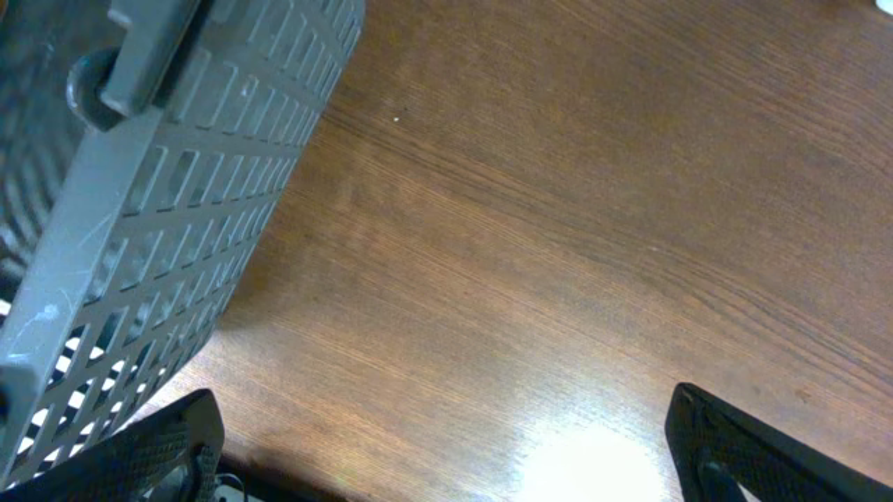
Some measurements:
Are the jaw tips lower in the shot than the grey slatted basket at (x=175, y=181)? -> yes
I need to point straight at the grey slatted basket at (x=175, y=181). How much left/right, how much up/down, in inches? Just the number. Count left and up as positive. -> [+4.4, +0.7]
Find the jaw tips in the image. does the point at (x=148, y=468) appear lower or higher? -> lower
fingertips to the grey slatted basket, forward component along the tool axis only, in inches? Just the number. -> 4.2
